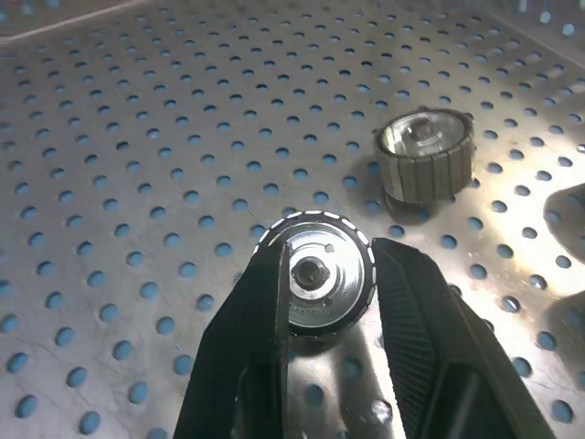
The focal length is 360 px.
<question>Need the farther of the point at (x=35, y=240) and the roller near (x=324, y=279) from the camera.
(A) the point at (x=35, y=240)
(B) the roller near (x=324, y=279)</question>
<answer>(A) the point at (x=35, y=240)</answer>
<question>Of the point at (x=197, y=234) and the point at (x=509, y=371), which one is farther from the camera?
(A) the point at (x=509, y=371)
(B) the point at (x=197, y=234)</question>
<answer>(B) the point at (x=197, y=234)</answer>
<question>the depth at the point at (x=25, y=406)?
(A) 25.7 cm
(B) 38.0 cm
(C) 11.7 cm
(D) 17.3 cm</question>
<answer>(C) 11.7 cm</answer>
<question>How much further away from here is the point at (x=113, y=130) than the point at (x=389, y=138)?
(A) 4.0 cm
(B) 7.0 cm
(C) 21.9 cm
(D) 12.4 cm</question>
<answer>(A) 4.0 cm</answer>
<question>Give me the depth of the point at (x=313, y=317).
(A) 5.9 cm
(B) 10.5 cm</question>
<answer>(B) 10.5 cm</answer>
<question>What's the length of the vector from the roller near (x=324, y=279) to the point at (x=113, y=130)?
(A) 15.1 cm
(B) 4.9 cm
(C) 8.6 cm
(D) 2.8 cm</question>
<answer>(A) 15.1 cm</answer>
